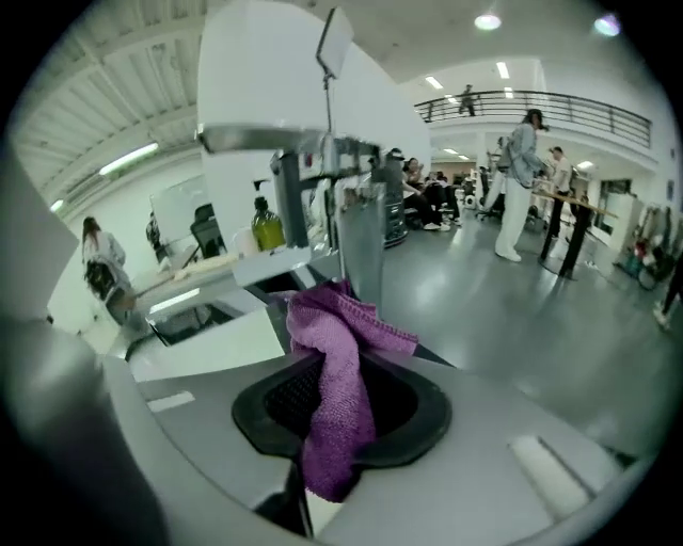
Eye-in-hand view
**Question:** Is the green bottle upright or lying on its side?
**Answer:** The green bottle is upright.

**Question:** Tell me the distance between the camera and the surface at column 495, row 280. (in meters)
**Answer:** 1.067 m

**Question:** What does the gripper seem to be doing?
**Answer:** It seems to be handling a purple cloth, perhaps moving it or hanging it up.

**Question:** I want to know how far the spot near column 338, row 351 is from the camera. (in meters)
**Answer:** 0.095 m

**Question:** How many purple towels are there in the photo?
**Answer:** There is one purple towel.

